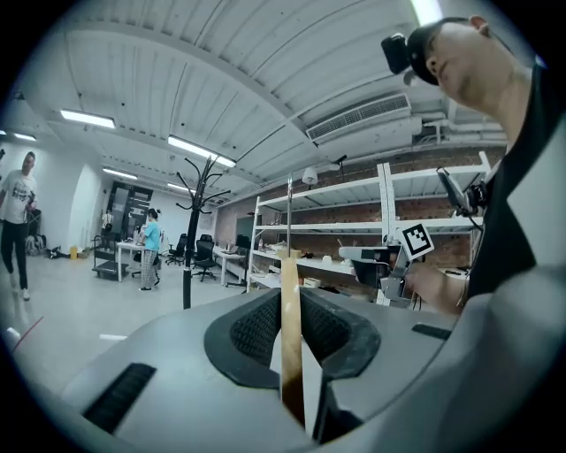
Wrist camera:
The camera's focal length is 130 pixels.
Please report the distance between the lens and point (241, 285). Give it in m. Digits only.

3.02

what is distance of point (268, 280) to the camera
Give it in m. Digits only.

1.92

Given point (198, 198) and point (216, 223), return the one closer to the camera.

point (198, 198)

